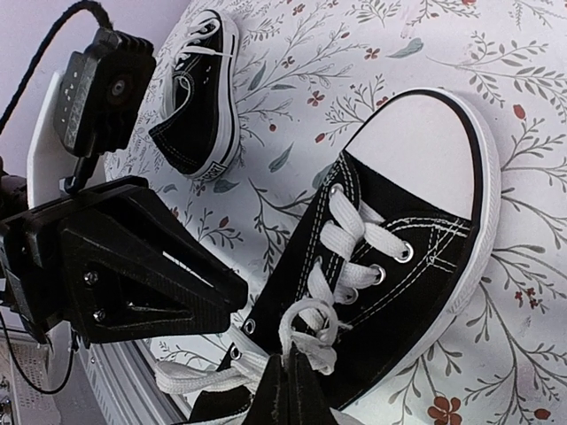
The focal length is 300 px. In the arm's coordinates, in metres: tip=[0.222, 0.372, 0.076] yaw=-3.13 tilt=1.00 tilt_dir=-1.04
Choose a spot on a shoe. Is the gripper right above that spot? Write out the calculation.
Shoe: pixel (198, 135)
Where the gripper would land: (326, 357)
Offset right in the picture ≈ -0.105 m
Offset up in the picture ≈ 0.156 m
Picture right, in the arm's axes = (cos(yaw), sin(yaw)) = (cos(-3.13), sin(-3.13)) = (-1.000, -0.012)
Picture up, in the arm's axes = (-sin(yaw), cos(yaw)) = (0.012, -1.000)
Move = offset right × picture right + offset up × picture up = -0.105 × (-1.000, -0.012) + 0.156 × (0.012, -1.000) = (0.107, -0.155) m
New position = tip + move = (0.222, 0.372) + (0.107, -0.155) = (0.329, 0.217) m
Distance to move = √(0.107² + (-0.155)²) = 0.188 m
Lined up (within 0.02 m)? 0.188 ≥ 0.02, so no
